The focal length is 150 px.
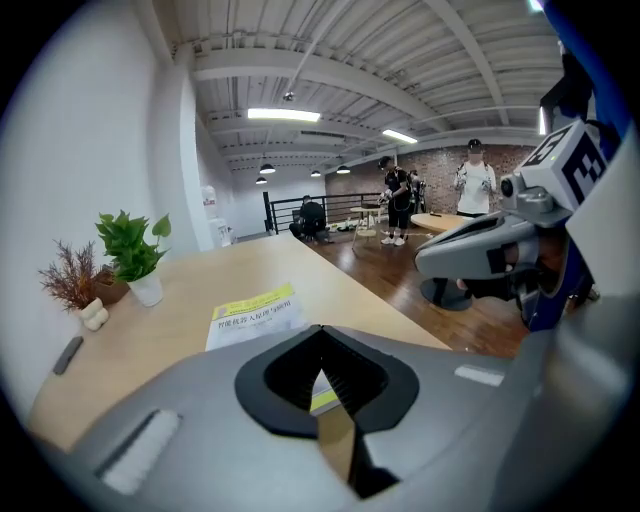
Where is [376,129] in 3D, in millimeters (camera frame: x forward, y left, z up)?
(3555, -1722, 3670)

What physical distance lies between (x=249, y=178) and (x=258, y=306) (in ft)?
20.319

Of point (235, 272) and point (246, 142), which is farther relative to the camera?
point (246, 142)

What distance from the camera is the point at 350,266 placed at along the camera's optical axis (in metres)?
2.152

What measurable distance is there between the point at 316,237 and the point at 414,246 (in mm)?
1994

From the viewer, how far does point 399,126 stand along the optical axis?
124.35 inches

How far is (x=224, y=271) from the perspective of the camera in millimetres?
498

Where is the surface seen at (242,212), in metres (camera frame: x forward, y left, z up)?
(5.238, 2.852, 1.540)

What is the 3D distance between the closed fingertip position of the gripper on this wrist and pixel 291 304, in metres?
0.207

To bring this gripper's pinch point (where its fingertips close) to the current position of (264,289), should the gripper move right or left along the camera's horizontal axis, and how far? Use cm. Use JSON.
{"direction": "left", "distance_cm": 14.8}

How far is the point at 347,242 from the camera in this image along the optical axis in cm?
316.2

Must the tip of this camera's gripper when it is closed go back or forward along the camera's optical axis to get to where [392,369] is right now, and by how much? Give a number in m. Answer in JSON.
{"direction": "back", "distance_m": 0.063}

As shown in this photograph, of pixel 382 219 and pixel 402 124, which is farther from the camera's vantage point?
pixel 382 219

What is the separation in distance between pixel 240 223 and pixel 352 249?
4.477m

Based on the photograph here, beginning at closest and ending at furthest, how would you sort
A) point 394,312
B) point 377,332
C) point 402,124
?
1. point 377,332
2. point 394,312
3. point 402,124

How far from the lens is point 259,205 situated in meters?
5.399

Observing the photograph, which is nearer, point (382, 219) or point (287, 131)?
point (287, 131)

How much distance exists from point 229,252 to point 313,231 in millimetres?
2502

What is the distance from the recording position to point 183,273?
19.98 inches

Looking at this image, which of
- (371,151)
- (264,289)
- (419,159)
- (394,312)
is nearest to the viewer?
(394,312)

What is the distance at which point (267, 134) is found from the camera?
3.507 metres

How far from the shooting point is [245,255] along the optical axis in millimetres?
641

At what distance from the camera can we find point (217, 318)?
261mm

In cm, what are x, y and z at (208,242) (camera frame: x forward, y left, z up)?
(145.3, 121.2, 11.9)

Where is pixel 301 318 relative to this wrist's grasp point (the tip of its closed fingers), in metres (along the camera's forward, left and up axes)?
(0.152, 0.039, -0.066)

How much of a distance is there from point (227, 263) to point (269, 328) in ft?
1.463

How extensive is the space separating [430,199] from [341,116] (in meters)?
3.490
